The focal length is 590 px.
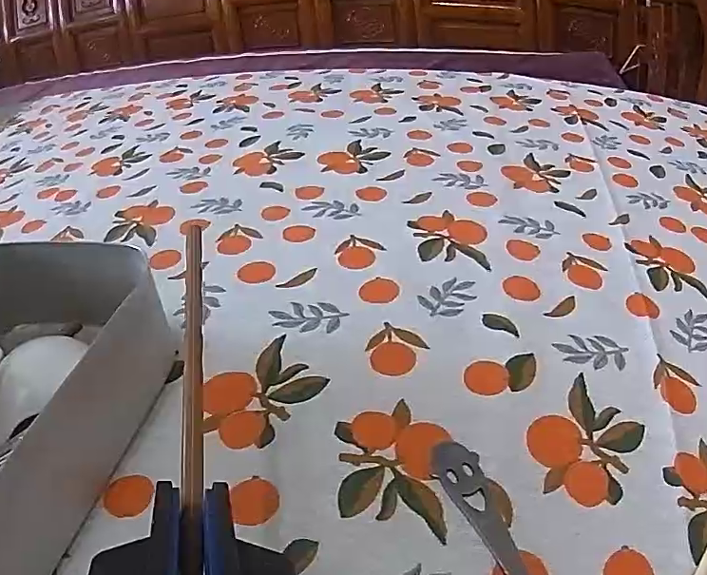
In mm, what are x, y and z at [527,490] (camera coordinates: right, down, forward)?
(68, 71, 203)

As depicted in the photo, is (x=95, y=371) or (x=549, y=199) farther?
(x=549, y=199)

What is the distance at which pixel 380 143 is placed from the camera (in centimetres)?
46.6

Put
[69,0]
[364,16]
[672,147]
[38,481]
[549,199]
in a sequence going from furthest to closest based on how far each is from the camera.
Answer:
[69,0]
[364,16]
[672,147]
[549,199]
[38,481]

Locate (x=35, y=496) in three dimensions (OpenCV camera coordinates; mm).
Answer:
(-101, 68, 161)

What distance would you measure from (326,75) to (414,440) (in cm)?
51.9

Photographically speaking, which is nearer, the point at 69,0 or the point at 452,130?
the point at 452,130

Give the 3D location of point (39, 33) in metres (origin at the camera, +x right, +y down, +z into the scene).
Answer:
(-0.833, -0.761, 1.387)

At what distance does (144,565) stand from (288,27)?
4.392ft

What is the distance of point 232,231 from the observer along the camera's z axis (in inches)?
14.30

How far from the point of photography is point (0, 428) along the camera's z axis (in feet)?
0.678

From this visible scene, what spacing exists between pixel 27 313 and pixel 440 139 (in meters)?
0.339

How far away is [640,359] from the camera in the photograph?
0.256m

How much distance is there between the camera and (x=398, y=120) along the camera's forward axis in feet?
1.667

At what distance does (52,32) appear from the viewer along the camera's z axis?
4.514 feet

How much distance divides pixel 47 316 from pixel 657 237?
0.373m

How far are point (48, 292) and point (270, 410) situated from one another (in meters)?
0.138

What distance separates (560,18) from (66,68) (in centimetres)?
126.4

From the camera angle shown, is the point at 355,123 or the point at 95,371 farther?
the point at 355,123

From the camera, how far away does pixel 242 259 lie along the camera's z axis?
0.335 meters

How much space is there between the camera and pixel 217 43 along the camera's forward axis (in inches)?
51.28

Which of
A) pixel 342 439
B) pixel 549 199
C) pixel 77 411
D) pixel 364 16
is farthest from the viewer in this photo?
pixel 364 16

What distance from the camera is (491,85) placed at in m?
0.595
